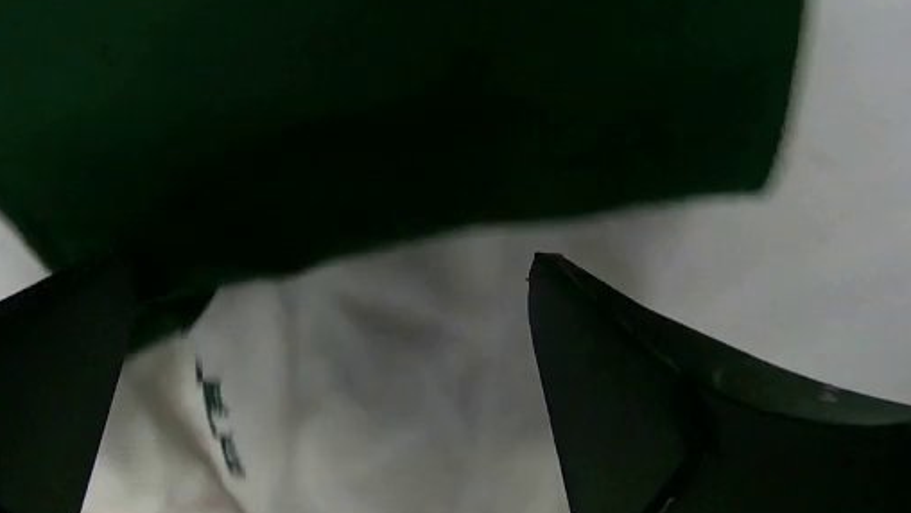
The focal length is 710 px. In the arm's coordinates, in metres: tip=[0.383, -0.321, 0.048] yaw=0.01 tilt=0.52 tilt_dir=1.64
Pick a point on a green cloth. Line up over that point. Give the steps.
Green cloth: pixel (237, 15)
Going straight down, the gripper lands at: (334, 231)
Gap right in the picture ≈ -0.018 m
Gap up in the picture ≈ 0.051 m
Picture right, in the arm's axes = (cos(yaw), sin(yaw)) = (cos(0.01), sin(0.01)) = (1.000, 0.010)
Picture up, in the arm's axes = (-sin(yaw), cos(yaw)) = (-0.010, 1.000)
Move = gap right * picture right + gap up * picture up = -0.018 * (1.000, 0.010) + 0.051 * (-0.010, 1.000) = (-0.019, 0.051) m
New position = tip + move = (0.383, -0.321) + (-0.019, 0.051) = (0.364, -0.270) m
Length of the move = sqrt((-0.019)^2 + 0.051^2) = 0.054 m
Lined up already (within 0.02 m)? 0.054 >= 0.02, so no
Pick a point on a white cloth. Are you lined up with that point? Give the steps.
White cloth: pixel (400, 490)
Going straight down, the gripper lands at: (334, 231)
Gap right in the picture ≈ 0.018 m
Gap up in the picture ≈ -0.089 m
Picture right, in the arm's axes = (cos(yaw), sin(yaw)) = (cos(0.01), sin(0.01)) = (1.000, 0.010)
Picture up, in the arm's axes = (-sin(yaw), cos(yaw)) = (-0.010, 1.000)
Move = gap right * picture right + gap up * picture up = 0.018 * (1.000, 0.010) + (-0.089) * (-0.010, 1.000) = (0.019, -0.089) m
New position = tip + move = (0.383, -0.321) + (0.019, -0.089) = (0.402, -0.410) m
Length of the move = sqrt(0.019^2 + (-0.089)^2) = 0.091 m
Lined up (within 0.02 m)? 0.091 >= 0.02, so no
